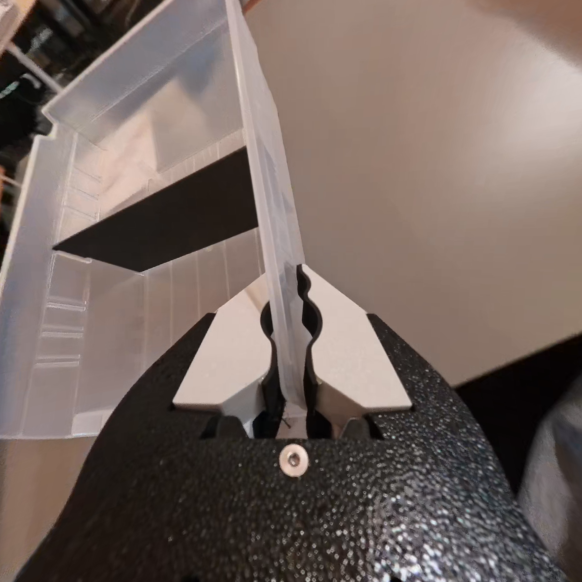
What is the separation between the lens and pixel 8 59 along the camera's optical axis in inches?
44.47

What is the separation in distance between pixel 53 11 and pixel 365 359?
7.284 ft

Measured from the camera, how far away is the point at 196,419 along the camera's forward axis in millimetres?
61

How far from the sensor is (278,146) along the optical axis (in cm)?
19.4

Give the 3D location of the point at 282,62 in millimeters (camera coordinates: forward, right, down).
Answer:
(322, -12, -301)

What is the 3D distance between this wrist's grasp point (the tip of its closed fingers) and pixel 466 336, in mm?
135

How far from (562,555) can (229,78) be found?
448 mm

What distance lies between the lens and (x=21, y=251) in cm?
19.2

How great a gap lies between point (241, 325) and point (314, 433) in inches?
5.39

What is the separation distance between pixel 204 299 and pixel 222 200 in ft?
0.307

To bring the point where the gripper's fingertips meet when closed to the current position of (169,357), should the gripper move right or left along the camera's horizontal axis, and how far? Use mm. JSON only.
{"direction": "left", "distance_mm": 38}

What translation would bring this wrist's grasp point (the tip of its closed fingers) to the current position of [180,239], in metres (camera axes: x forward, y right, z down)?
(0.073, -0.102, -0.032)

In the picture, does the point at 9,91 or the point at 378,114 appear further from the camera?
the point at 9,91

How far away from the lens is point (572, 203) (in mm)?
171

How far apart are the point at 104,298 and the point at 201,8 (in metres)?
0.254

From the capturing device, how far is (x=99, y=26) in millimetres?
1352

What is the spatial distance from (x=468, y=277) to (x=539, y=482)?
16.7cm

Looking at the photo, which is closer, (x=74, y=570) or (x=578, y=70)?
(x=74, y=570)

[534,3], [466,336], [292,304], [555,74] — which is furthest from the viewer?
[534,3]

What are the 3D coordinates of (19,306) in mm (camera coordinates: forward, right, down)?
(183, -204, 11)

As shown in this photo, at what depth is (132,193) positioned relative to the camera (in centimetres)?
27.2

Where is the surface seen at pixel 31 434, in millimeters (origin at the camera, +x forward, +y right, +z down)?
(173, -184, 102)

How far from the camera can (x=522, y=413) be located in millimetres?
213

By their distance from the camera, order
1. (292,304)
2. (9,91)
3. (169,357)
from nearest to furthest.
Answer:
(169,357)
(292,304)
(9,91)

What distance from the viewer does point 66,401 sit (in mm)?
194

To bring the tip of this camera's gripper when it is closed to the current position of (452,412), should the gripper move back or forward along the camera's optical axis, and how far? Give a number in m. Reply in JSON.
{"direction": "back", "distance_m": 0.090}

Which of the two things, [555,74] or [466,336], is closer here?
[466,336]
